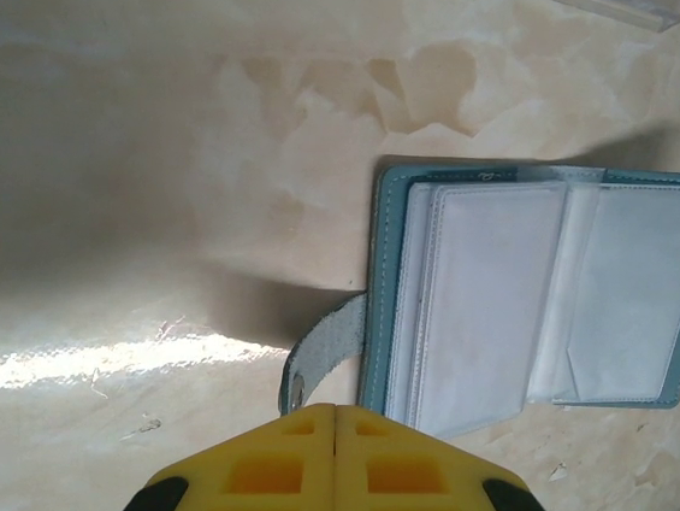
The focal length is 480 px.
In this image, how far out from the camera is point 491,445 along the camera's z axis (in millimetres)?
215

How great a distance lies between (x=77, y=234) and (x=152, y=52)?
46 mm

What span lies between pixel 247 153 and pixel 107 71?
3.7 cm

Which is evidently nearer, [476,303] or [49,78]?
[49,78]

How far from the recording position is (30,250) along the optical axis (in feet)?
0.351

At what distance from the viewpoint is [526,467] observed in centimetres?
23.4

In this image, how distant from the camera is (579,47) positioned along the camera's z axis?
6.67 inches

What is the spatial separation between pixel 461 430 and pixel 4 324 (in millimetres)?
154

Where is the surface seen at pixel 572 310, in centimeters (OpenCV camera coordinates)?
(9.5, 2.2, 19.3)

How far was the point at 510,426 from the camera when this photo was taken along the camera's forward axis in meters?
0.218

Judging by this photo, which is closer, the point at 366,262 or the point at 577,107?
the point at 366,262

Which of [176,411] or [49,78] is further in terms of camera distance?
[176,411]

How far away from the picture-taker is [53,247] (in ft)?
0.358

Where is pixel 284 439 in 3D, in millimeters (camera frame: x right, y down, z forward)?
(-9, 30, 76)

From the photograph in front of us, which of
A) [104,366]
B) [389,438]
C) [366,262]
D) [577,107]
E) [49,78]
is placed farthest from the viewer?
[577,107]

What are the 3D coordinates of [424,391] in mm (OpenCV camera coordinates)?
(30, 48, 168)

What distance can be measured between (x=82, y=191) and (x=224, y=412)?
7.6 centimetres

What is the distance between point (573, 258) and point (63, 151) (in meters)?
0.176

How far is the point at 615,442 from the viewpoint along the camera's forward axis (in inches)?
10.72

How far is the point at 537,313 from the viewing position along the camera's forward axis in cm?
18.3

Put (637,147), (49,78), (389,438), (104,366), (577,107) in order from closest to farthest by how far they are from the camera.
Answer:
(389,438)
(49,78)
(104,366)
(577,107)
(637,147)

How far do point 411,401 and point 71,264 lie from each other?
0.116 metres

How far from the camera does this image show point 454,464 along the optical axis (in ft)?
0.226
